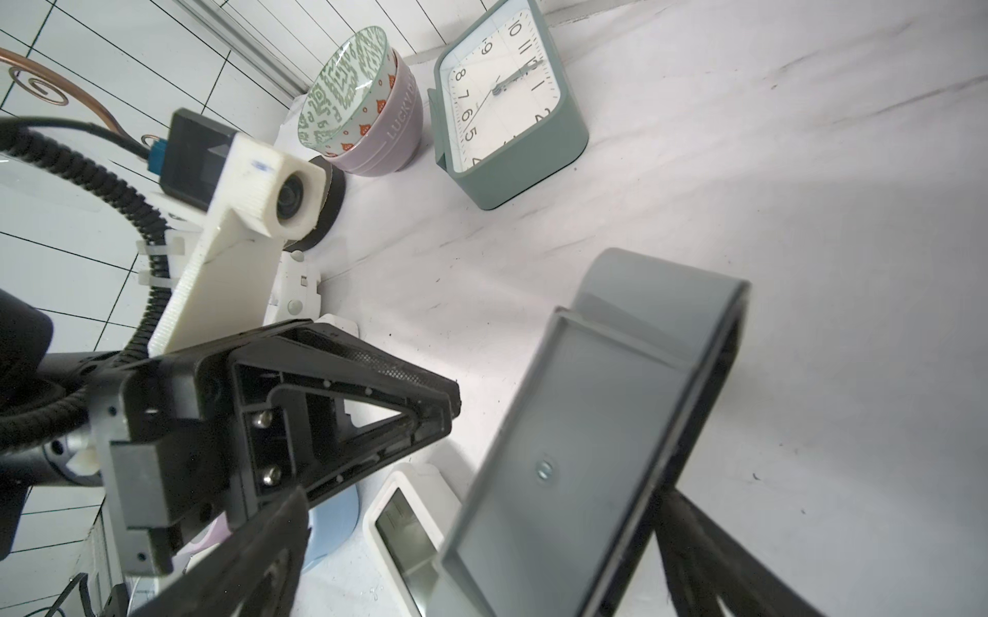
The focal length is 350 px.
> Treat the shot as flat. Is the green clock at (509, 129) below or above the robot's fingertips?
In the shot, the green clock at (509, 129) is above the robot's fingertips.
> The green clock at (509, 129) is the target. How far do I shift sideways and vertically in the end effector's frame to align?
Shift 0.017m right and 0.084m up.
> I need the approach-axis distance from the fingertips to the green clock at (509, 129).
It's 0.211m.
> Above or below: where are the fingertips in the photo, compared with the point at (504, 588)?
In the photo, the fingertips are above the point at (504, 588).
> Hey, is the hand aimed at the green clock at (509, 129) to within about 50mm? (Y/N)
N
